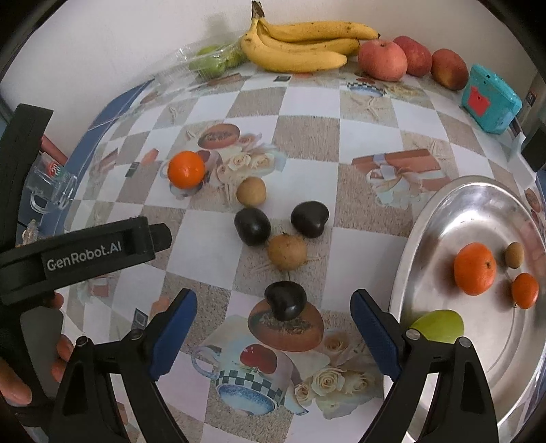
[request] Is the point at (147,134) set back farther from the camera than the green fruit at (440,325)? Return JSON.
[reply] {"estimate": true}
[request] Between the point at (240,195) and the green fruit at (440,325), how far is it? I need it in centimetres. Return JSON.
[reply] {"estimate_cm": 16.8}
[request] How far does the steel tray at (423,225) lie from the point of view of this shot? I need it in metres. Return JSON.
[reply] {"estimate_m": 0.107}
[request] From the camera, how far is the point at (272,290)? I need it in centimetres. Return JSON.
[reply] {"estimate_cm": 12.9}
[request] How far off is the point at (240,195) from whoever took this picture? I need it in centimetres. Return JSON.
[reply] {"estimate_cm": 15.9}
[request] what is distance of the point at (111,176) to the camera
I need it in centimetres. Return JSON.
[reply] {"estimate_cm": 24.3}
